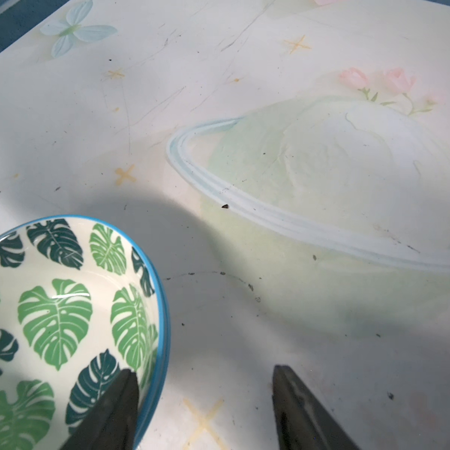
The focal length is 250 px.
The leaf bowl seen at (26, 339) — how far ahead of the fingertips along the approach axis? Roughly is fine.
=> 41 mm
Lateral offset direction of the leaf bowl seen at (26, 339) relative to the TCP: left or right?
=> left
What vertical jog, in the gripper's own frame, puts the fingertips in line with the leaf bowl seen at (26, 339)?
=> down by 28 mm
